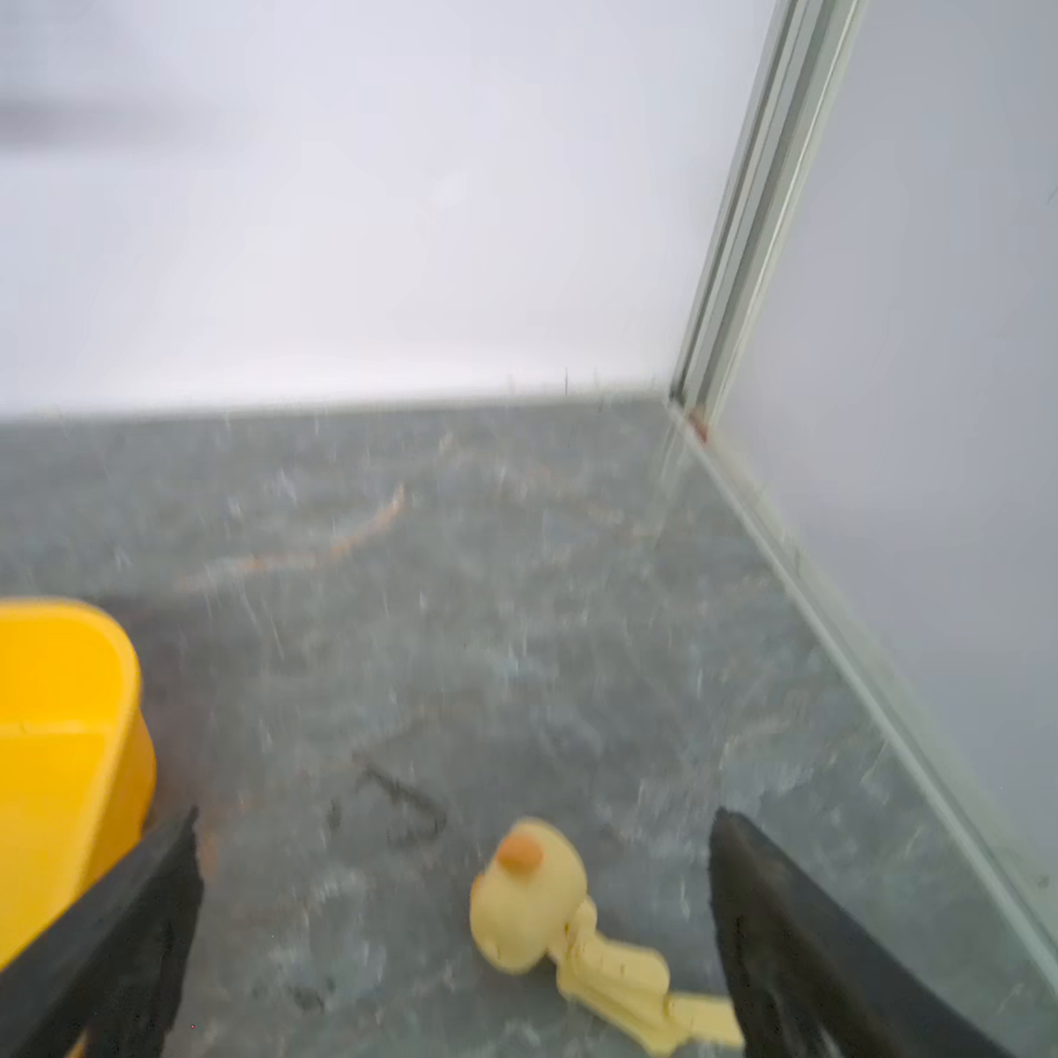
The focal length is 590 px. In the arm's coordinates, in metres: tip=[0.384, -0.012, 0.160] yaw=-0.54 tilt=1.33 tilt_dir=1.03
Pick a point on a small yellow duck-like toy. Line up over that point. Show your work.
Small yellow duck-like toy: pixel (532, 902)
Going straight down, the gripper lands at: (446, 1051)
Gap right in the image ≈ 0.029 m
Gap up in the image ≈ 0.030 m
Image right, in the arm's axes = (cos(yaw), sin(yaw)) = (cos(-0.54), sin(-0.54)) = (0.858, -0.514)
Image up, in the arm's axes = (-sin(yaw), cos(yaw)) = (0.514, 0.858)
Move = gap right × image right + gap up × image up = 0.029 × (0.858, -0.514) + 0.030 × (0.514, 0.858) = (0.040, 0.011) m
Goal = tip + move = (0.384, -0.012) + (0.040, 0.011) = (0.424, -0.001) m
Length of the move = √(0.040² + 0.011²) = 0.041 m
Lined up already (within 0.02 m)? 0.041 ≥ 0.02, so no
